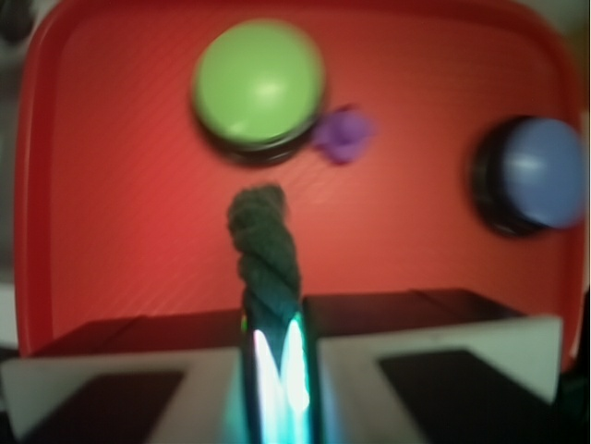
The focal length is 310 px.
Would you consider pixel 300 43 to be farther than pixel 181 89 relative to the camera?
No

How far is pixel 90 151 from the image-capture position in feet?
0.648

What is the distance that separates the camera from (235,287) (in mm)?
200

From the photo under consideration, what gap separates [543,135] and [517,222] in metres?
0.057

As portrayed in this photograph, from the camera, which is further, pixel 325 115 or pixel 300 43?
pixel 325 115

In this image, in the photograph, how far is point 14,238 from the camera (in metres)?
0.186

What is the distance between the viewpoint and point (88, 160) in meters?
0.198

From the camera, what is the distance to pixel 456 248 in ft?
0.677

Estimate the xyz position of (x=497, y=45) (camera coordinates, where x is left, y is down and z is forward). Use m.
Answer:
(-0.163, -0.136, 0.210)

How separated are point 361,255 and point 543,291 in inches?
5.63

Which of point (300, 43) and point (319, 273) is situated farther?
point (319, 273)

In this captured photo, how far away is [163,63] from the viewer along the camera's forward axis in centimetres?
20.0

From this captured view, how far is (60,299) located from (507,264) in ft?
1.021

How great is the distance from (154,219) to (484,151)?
225 mm

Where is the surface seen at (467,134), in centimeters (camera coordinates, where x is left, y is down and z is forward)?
(-13.2, -6.5, 20.8)

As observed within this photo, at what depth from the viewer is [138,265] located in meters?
0.198

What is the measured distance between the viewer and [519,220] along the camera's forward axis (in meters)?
0.186

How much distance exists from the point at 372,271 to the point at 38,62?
26.5 cm

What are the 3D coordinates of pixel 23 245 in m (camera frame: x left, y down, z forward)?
(0.167, 0.012, 0.185)

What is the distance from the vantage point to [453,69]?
8.19 inches

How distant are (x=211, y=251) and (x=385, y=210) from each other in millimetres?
119
